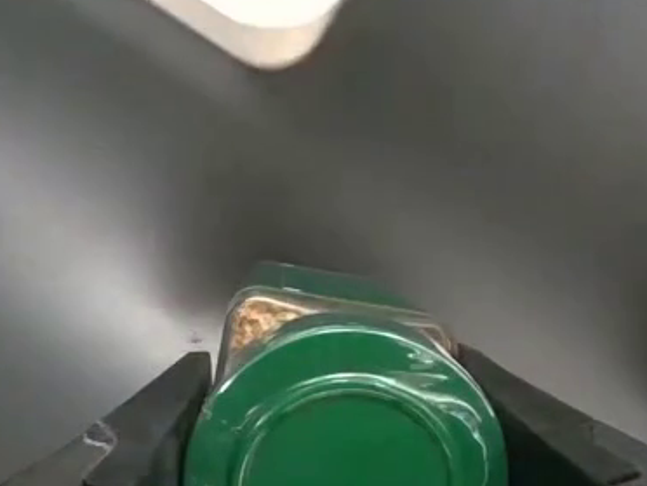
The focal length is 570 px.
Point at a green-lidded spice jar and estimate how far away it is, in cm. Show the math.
Location: (343, 479)
Opposite edges: (192, 434), (501, 434)
Apparent size = 501 - 192 = 309 px
True size ~ 4.3 cm
Depth = focal length * true size / apparent size = 570 * 4.3 / 309 = 7.9 cm
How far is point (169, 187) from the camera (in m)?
0.236
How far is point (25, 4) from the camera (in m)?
0.228
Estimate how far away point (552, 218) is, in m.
0.236
